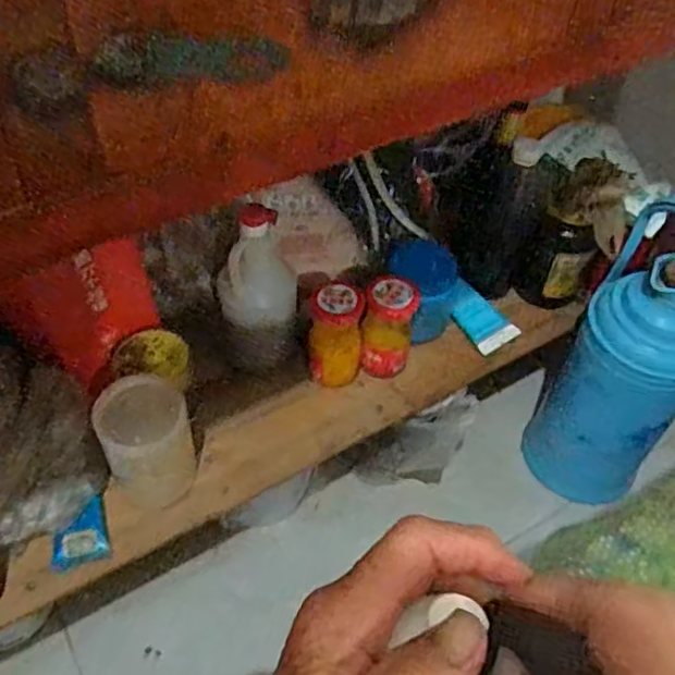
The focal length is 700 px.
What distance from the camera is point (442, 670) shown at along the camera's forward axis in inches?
9.12

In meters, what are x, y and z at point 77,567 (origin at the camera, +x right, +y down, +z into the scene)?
(-0.258, 0.229, 0.698)

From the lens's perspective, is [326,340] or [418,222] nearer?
[326,340]

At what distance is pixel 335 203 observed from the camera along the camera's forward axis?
3.000ft

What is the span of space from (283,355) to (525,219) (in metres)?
0.34

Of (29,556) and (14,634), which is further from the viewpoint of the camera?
(14,634)

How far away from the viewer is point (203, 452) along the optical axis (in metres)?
0.77

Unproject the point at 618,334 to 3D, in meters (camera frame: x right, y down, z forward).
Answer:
(0.325, -0.003, 0.812)

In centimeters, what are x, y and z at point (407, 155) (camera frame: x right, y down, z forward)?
(8.8, -23.0, 88.6)

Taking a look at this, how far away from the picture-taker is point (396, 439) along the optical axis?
988 mm

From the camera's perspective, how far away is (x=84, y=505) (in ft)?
2.33

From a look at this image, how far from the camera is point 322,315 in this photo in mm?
764

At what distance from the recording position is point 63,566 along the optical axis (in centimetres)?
69.3

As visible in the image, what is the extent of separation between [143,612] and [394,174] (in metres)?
0.64

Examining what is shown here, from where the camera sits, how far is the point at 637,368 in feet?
2.66

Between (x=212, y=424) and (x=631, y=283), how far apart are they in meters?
0.50

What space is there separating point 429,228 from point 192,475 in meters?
0.43

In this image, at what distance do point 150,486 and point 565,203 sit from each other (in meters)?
0.56

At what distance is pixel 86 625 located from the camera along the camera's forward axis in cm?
86.7

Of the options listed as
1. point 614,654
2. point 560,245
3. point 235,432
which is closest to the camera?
point 614,654

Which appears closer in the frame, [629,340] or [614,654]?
[614,654]

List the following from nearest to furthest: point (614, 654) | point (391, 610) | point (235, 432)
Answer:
point (614, 654)
point (391, 610)
point (235, 432)

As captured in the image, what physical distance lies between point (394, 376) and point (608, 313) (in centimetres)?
25.9
